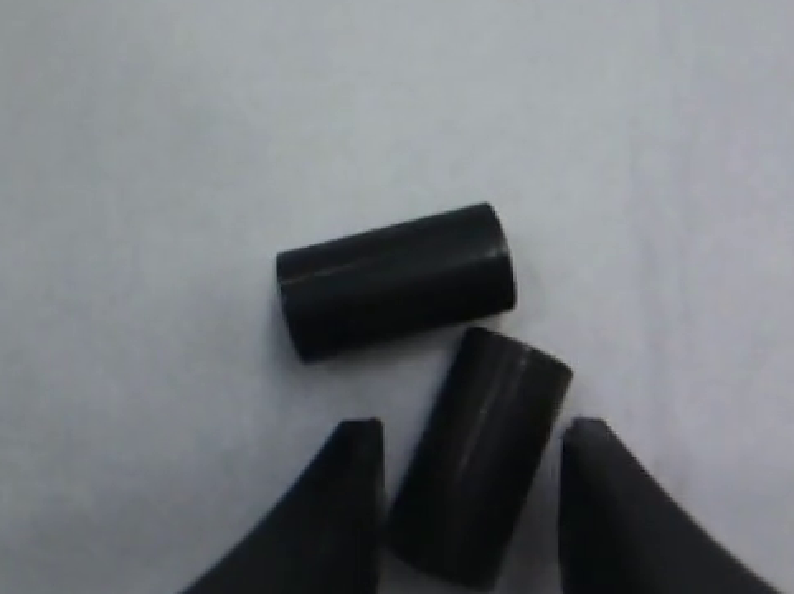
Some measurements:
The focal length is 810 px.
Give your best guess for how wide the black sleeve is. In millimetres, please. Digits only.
18
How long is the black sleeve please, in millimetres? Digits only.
35
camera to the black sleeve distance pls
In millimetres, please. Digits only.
119
